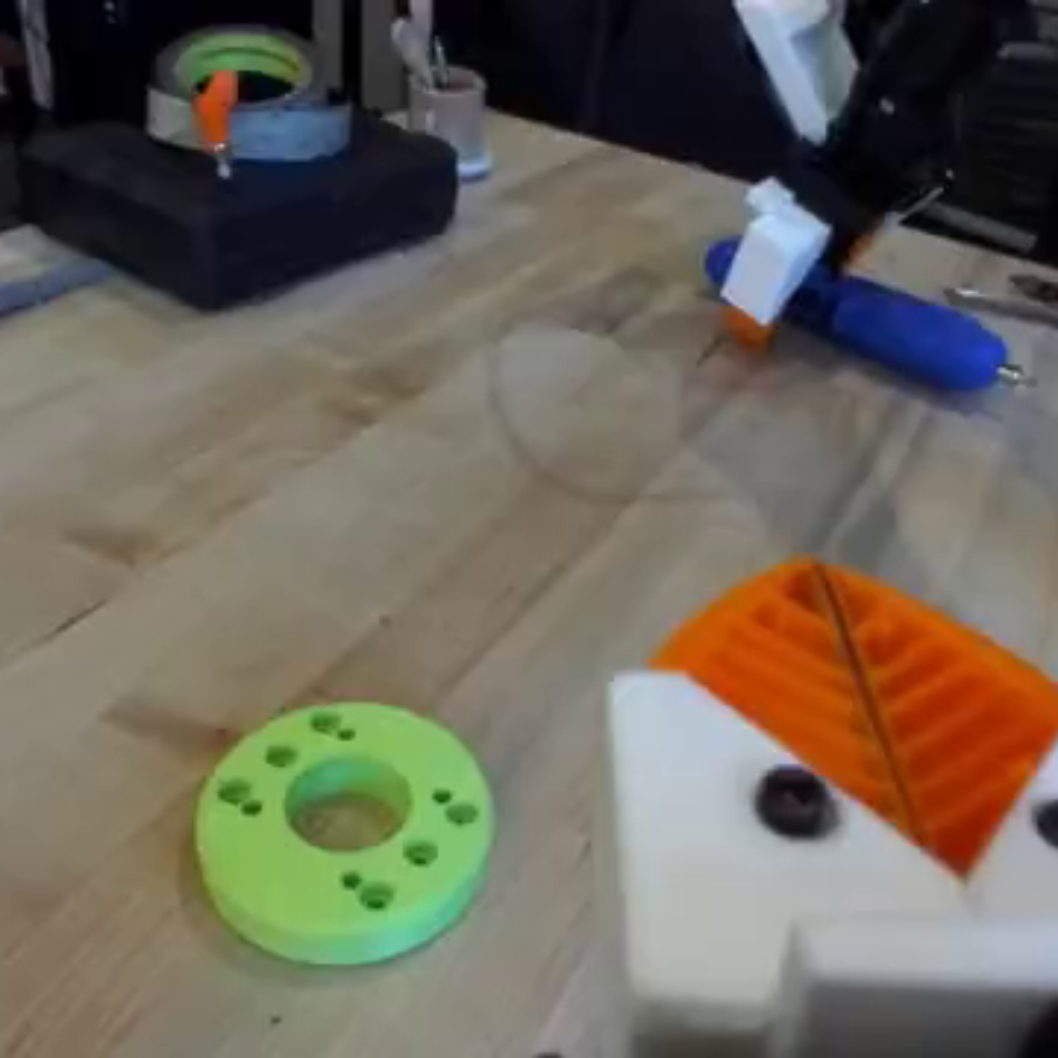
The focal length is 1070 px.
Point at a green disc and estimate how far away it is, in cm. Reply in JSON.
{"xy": [342, 812], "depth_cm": 34.2}
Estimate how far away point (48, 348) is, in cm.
56.6
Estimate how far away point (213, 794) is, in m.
0.324
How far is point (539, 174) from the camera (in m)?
0.896
